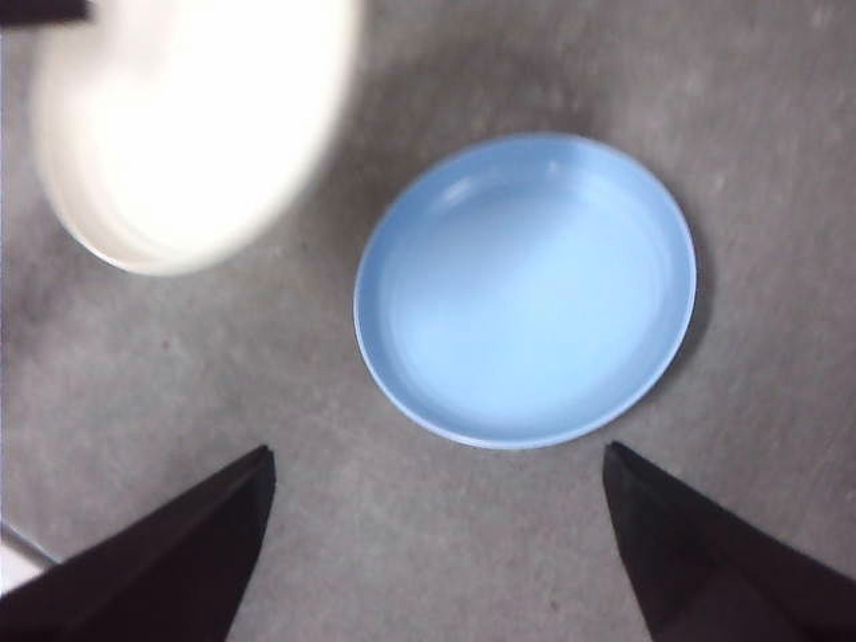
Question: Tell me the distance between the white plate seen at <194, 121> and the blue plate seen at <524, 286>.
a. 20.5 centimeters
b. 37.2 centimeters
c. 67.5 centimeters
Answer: a

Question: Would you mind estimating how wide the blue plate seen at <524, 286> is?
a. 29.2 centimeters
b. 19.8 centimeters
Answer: b

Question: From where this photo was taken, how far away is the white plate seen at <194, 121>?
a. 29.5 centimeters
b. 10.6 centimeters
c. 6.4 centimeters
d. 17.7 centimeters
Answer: a

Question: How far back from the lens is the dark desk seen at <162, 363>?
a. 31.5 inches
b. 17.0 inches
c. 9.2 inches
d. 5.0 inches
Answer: b

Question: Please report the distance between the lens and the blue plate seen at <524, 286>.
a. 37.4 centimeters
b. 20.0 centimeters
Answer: a

